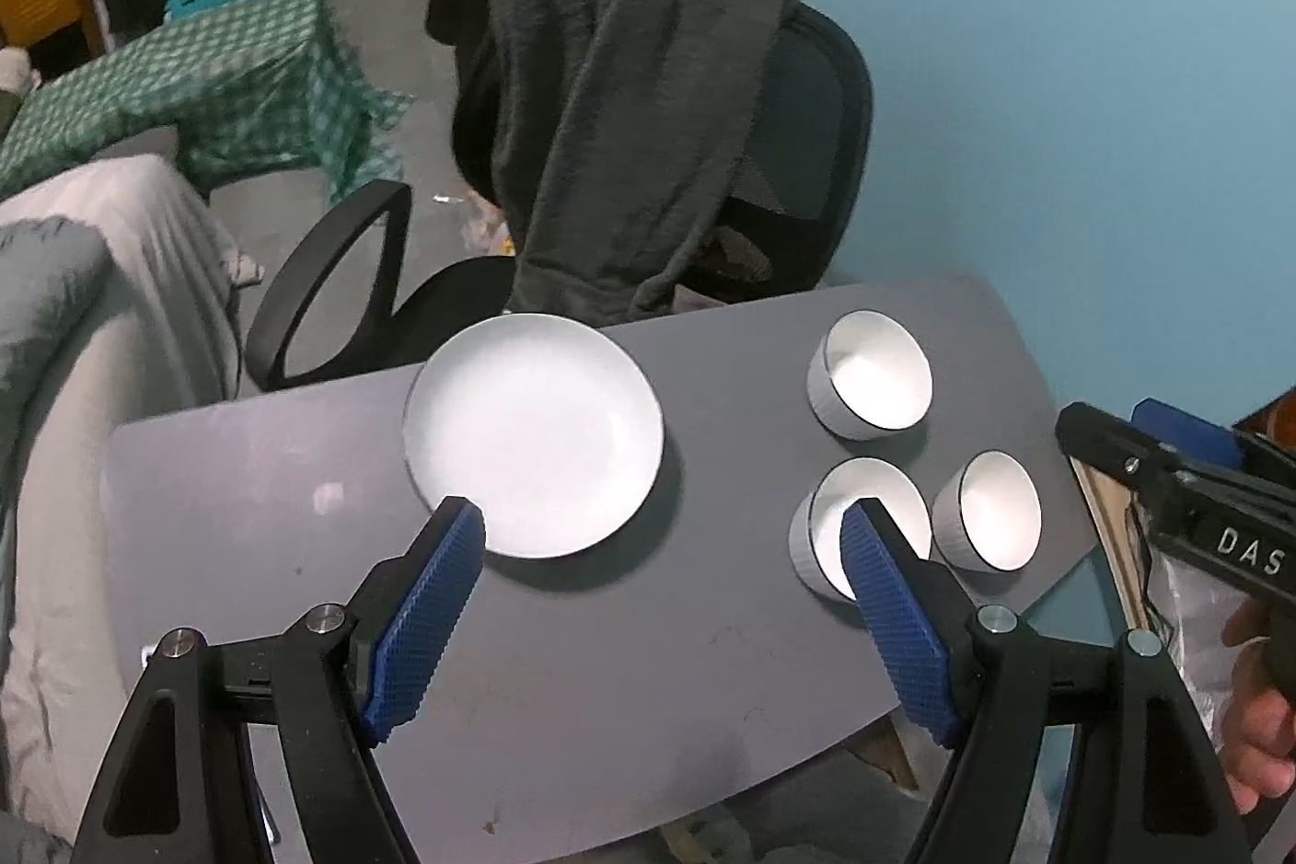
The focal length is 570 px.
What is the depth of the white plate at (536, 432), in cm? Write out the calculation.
Real size ≈ 16.3 cm
Edges: (430, 359), (638, 508)
Apparent size = √((638 - 430)² + (508 - 359)²) = 256 px
Depth = focal length · real size / apparent size = 570 · 16.3 / 256 = 36.3 cm
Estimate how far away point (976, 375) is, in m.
0.518
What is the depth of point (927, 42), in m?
0.573
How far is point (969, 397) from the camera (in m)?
0.503
